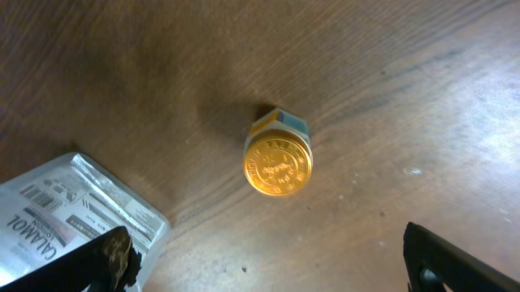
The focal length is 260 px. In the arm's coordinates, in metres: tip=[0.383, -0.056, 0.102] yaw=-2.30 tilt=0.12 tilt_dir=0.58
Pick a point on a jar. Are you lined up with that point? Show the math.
Jar: pixel (277, 162)
Going straight down, the gripper lands at: (270, 166)
Error right in the picture ≈ 0.004 m
Error up in the picture ≈ 0.003 m
Picture right, in the arm's axes = (cos(yaw), sin(yaw)) = (cos(-2.30), sin(-2.30)) = (-0.666, -0.746)
Picture up, in the arm's axes = (-sin(yaw), cos(yaw)) = (0.746, -0.666)
Move = error right × picture right + error up × picture up = 0.004 × (-0.666, -0.746) + 0.003 × (0.746, -0.666) = (0.000, -0.005) m
Goal = tip + move = (0.383, -0.056) + (0.000, -0.005) = (0.383, -0.061) m
Distance to move = √(0.000² + (-0.005)²) = 0.005 m
Lined up (within 0.02 m)? 0.005 < 0.02, so yes
